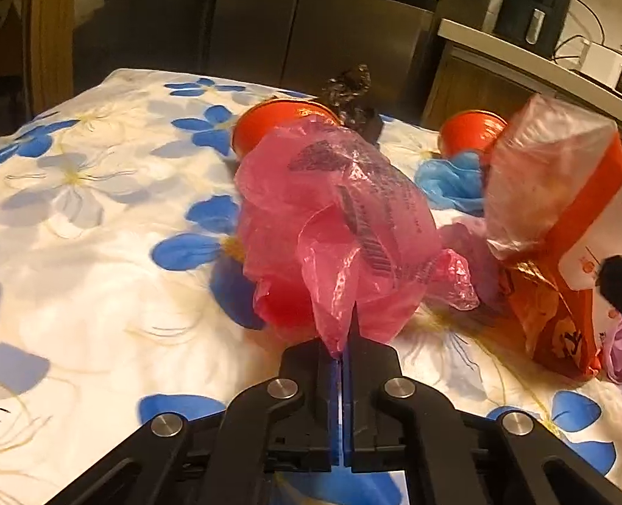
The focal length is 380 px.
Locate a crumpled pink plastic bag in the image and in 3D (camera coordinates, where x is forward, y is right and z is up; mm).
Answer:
[343, 226], at (104, 9, 7)

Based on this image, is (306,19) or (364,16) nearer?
(364,16)

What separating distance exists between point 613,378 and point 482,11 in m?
1.326

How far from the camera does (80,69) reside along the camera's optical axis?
86.2 cm

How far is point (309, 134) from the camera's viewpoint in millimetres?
124

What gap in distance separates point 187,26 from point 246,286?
126.7 cm

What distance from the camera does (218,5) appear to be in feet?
3.299

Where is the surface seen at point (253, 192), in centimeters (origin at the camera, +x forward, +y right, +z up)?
(12.3, -1.9, 2.0)

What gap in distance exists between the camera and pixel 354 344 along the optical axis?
0.099 m

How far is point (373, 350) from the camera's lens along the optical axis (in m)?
0.098

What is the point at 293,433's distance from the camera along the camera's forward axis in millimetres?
76

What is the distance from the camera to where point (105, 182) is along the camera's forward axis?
22.6 cm

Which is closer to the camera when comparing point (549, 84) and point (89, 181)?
point (89, 181)

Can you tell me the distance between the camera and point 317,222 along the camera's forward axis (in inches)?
4.06

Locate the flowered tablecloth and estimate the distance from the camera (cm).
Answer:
(36, 251), 16.5 cm

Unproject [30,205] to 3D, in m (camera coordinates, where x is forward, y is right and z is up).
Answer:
(0.189, -0.179, 0.025)

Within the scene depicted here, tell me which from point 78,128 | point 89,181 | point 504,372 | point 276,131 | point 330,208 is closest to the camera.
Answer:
point 330,208

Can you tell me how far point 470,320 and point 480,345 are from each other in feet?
0.059

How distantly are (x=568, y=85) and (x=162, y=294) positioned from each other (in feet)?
3.095
